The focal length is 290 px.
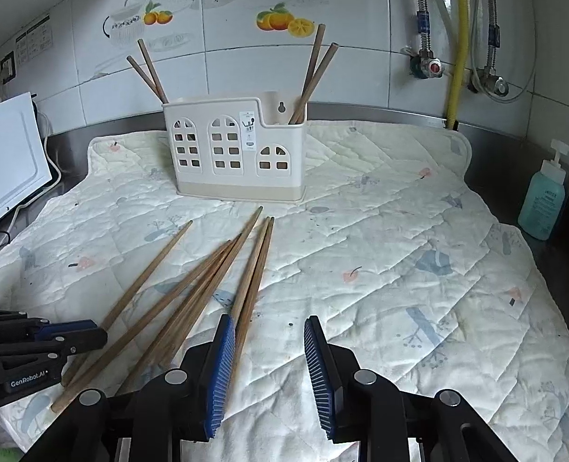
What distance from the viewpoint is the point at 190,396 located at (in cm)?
6.8

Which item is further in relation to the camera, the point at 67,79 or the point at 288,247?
the point at 67,79

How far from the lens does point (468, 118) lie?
1.457 feet

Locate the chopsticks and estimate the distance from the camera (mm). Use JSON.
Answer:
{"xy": [192, 294], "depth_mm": 239}

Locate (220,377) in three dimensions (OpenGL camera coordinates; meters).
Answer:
(-0.020, -0.046, -0.081)

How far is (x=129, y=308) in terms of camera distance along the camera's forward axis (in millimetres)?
228

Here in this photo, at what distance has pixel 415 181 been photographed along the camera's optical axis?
0.459 m

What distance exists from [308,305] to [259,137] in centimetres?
21.8

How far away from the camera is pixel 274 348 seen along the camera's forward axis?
19.8 centimetres

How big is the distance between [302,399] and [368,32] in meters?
0.532

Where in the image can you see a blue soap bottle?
(546, 195)

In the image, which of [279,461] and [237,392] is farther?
[237,392]

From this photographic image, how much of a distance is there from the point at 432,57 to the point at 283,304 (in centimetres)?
45.9

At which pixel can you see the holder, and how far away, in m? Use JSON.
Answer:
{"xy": [237, 149], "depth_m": 0.360}

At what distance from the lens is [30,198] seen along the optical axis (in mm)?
480

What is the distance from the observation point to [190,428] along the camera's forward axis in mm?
60

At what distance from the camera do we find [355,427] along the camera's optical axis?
62mm

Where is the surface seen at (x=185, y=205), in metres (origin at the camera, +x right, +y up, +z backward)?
(-0.139, 0.038, -0.389)

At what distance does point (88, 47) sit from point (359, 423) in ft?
2.465

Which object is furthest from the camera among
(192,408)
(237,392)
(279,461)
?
(237,392)
